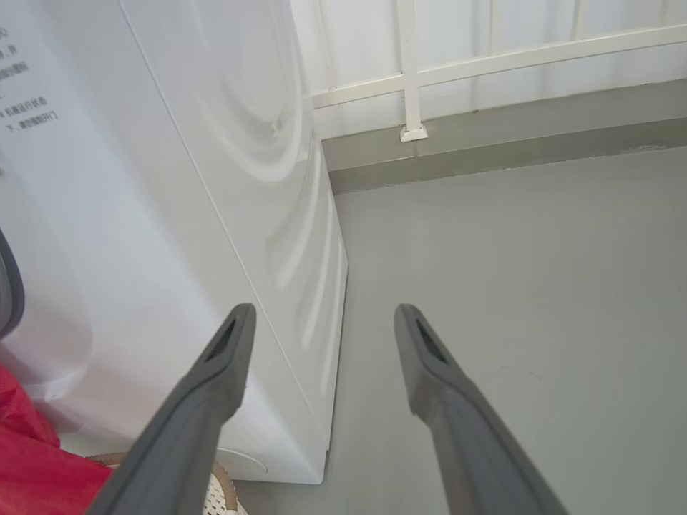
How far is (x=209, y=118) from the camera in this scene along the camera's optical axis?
0.24 m

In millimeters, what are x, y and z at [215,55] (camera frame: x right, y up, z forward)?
(-96, 152, 267)

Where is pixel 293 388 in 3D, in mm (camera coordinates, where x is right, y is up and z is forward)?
(-52, -137, 355)

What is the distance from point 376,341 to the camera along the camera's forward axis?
0.62 metres

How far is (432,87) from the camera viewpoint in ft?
3.85

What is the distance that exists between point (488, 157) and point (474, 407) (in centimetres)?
104.6

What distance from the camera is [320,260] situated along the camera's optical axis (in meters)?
0.54

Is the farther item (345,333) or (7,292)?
(345,333)

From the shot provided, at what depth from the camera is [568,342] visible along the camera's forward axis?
558 millimetres

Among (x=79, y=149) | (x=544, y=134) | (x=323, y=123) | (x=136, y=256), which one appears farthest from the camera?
(x=323, y=123)

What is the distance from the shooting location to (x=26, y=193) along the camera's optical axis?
7.72 inches

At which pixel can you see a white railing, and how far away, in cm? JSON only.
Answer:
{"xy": [407, 79], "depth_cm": 103.1}

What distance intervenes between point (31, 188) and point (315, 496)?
0.46 meters

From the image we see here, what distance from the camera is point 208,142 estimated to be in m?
0.24

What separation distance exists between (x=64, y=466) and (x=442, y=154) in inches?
40.09

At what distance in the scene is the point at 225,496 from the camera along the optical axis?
0.31 metres

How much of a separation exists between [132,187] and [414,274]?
633 millimetres
